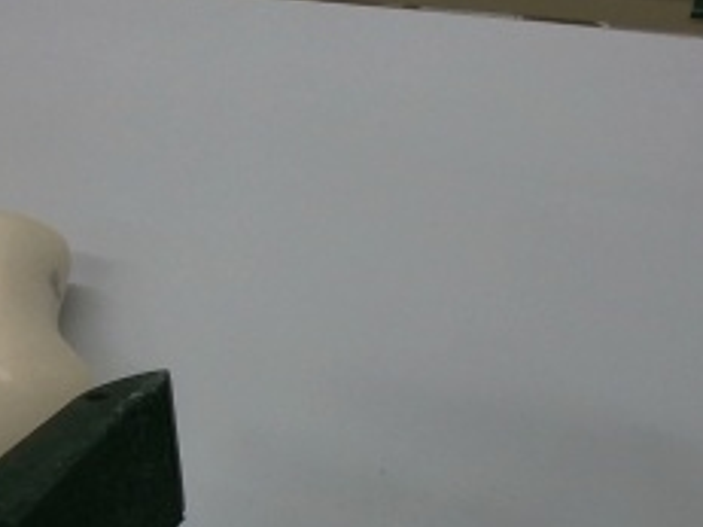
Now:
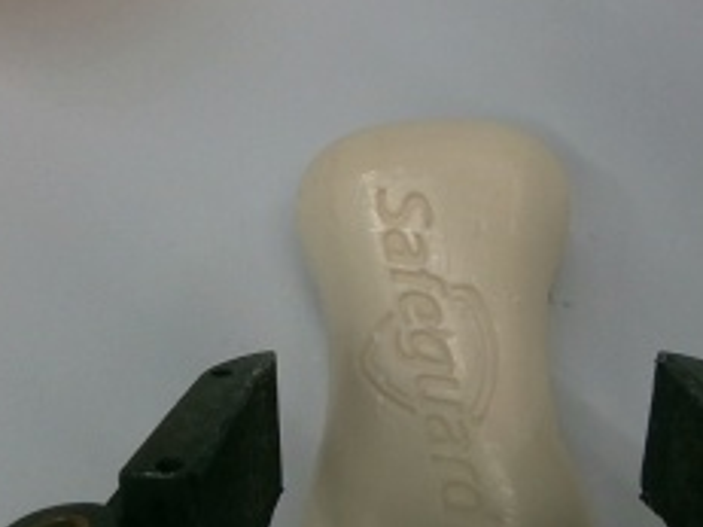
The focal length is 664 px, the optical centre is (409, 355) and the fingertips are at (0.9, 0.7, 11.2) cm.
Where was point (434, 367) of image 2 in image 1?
out of view
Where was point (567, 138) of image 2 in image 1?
[90, 250]
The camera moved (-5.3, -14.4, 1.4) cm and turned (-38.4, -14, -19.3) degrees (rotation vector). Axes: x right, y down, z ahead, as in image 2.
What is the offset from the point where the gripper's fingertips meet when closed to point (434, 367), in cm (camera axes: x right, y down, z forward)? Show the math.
In image 1: out of view, so can't triangulate
Estimated depth: about 10.8 cm
Right of the camera = (x - centre x) * depth / focal length = (434 - 409) * 10.8 / 664 = 0.4 cm
Down from the camera = (y - centre y) * depth / focal length = (367 - 355) * 10.8 / 664 = 0.2 cm
Offset = (right, down, depth) - fingertips = (0.4, 0.2, 10.8) - (0.9, 0.7, 11.2) = (-0.5, -0.5, -0.4) cm
Between the fingers? yes
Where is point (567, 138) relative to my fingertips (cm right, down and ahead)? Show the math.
In image 1: (90, 250)
Lens distortion: small
Without the rotation = (90, 250) rotated by (38.4, 14, 19.3) degrees = (336, -450)
Disparity in y = -450 - 138 = -588 px
Pixels from centre = -450 - 355 = -805 px
Depth = (focal length * move down - pixels from centre * move ahead) / disparity = (664 * (-14.4) - (-805) * 1.4) / (-588) = (-9561.6 - (-1127)) / (-588) = -8434.6 / (-588) = 14.3 cm
Right of the camera = (x - centre x) * depth / focal length = (567 - 409) * 14.3 / 664 = 3.4 cm
Down from the camera = (y - centre y) * depth / focal length = (138 - 355) * 14.3 / 664 = -4.7 cm
Offset = (right, down, depth) - fingertips = (3.4, -4.7, 14.3) - (0.9, 0.7, 11.2) = (2.5, -5.4, 3.1) cm
Between the fingers? no
